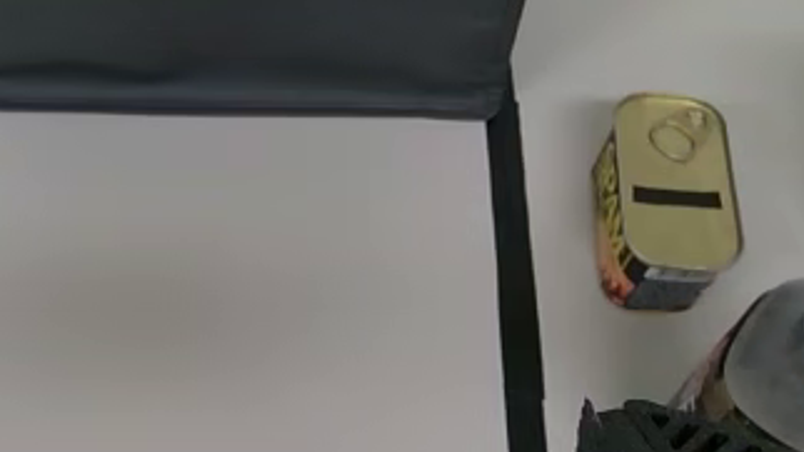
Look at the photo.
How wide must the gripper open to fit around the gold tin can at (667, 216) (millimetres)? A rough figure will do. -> approx. 64 mm
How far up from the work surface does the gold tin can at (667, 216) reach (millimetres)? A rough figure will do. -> approx. 45 mm
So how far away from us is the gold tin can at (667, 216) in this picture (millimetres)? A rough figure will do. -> approx. 466 mm
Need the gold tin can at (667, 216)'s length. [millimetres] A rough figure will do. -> approx. 111 mm
